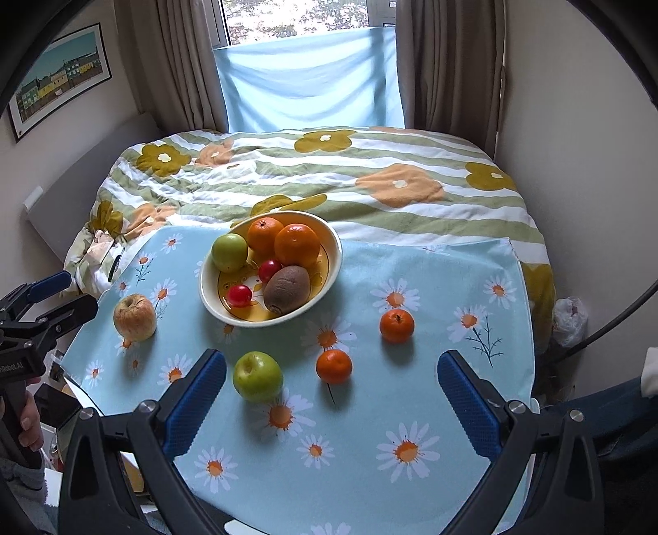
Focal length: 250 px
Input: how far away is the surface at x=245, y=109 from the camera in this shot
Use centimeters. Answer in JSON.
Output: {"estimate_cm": 129.9}
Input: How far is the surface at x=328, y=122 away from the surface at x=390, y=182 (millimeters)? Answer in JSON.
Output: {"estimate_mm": 884}
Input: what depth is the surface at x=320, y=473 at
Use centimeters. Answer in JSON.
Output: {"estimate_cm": 19.4}
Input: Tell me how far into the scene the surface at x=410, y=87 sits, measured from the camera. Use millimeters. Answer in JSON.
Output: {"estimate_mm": 989}
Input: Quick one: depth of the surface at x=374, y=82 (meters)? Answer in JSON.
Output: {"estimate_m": 1.101}
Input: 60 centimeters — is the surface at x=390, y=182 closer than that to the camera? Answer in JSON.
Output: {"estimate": false}
